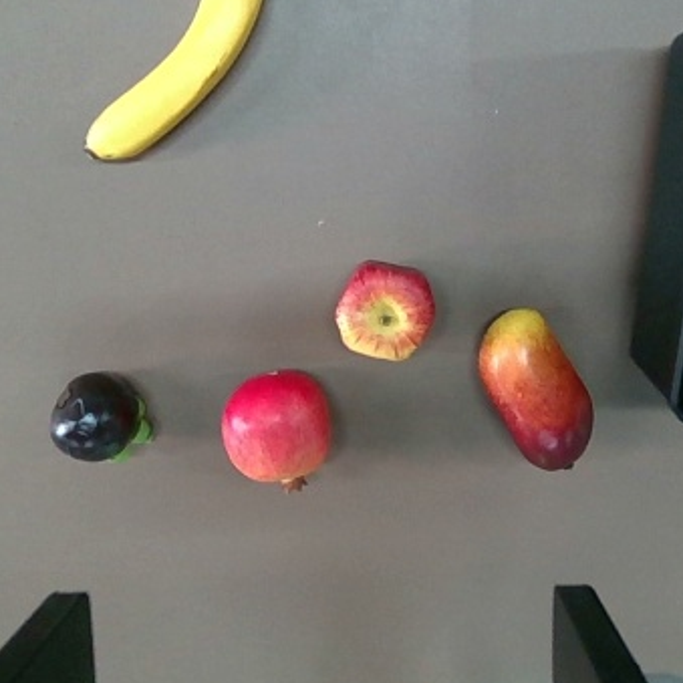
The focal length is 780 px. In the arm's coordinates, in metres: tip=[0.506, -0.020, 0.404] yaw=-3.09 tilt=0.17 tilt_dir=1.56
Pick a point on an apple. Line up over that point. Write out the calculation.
Apple: at (385, 303)
Going straight down, the gripper lands at: (366, 266)
Gap right in the picture: about 0.013 m
Gap up in the picture: about -0.022 m
Picture right, in the arm's axes = (cos(yaw), sin(yaw)) = (cos(-3.09), sin(-3.09)) = (-0.999, -0.052)
Picture up, in the arm's axes = (-sin(yaw), cos(yaw)) = (0.052, -0.999)
Move = gap right * picture right + gap up * picture up = 0.013 * (-0.999, -0.052) + (-0.022) * (0.052, -0.999) = (-0.014, 0.021) m
Target = tip + move = (0.506, -0.020) + (-0.014, 0.021) = (0.492, 0.001) m
Distance to move = sqrt((-0.014)^2 + 0.021^2) = 0.025 m
Lined up before moving (within 0.02 m)? 0.025 >= 0.02, so no
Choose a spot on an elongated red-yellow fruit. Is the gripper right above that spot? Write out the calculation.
Elongated red-yellow fruit: at (538, 393)
Going straight down, the gripper lands at: (366, 266)
Gap right in the picture: about 0.116 m
Gap up in the picture: about -0.088 m
Picture right, in the arm's axes = (cos(yaw), sin(yaw)) = (cos(-3.09), sin(-3.09)) = (-0.999, -0.052)
Picture up, in the arm's axes = (-sin(yaw), cos(yaw)) = (0.052, -0.999)
Move = gap right * picture right + gap up * picture up = 0.116 * (-0.999, -0.052) + (-0.088) * (0.052, -0.999) = (-0.120, 0.082) m
Target = tip + move = (0.506, -0.020) + (-0.120, 0.082) = (0.386, 0.062) m
Distance to move = sqrt((-0.120)^2 + 0.082^2) = 0.145 m
Lined up (within 0.02 m)? 0.145 >= 0.02, so no
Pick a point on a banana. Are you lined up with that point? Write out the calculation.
Banana: at (162, 99)
Going straight down, the gripper lands at: (366, 266)
Gap right in the picture: about -0.130 m
Gap up in the picture: about 0.110 m
Picture right, in the arm's axes = (cos(yaw), sin(yaw)) = (cos(-3.09), sin(-3.09)) = (-0.999, -0.052)
Picture up, in the arm's axes = (-sin(yaw), cos(yaw)) = (0.052, -0.999)
Move = gap right * picture right + gap up * picture up = -0.130 * (-0.999, -0.052) + 0.110 * (0.052, -0.999) = (0.136, -0.103) m
Target = tip + move = (0.506, -0.020) + (0.136, -0.103) = (0.642, -0.123) m
Distance to move = sqrt(0.136^2 + (-0.103)^2) = 0.171 m
Lined up (within 0.02 m)? 0.171 >= 0.02, so no
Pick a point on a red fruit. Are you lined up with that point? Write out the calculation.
Red fruit: at (279, 412)
Going straight down, the gripper lands at: (366, 266)
Gap right in the picture: about -0.060 m
Gap up in the picture: about -0.095 m
Picture right, in the arm's axes = (cos(yaw), sin(yaw)) = (cos(-3.09), sin(-3.09)) = (-0.999, -0.052)
Picture up, in the arm's axes = (-sin(yaw), cos(yaw)) = (0.052, -0.999)
Move = gap right * picture right + gap up * picture up = -0.060 * (-0.999, -0.052) + (-0.095) * (0.052, -0.999) = (0.055, 0.098) m
Target = tip + move = (0.506, -0.020) + (0.055, 0.098) = (0.561, 0.078) m
Distance to move = sqrt(0.055^2 + 0.098^2) = 0.112 m
Lined up (within 0.02 m)? 0.112 >= 0.02, so no
